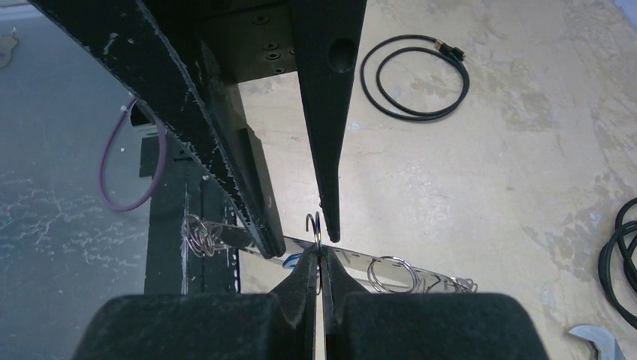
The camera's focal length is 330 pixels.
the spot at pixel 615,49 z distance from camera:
22 inches.
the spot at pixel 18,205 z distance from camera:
17 inches.
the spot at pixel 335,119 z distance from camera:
4 inches.
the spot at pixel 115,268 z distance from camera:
16 inches.
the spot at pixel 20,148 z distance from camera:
19 inches.
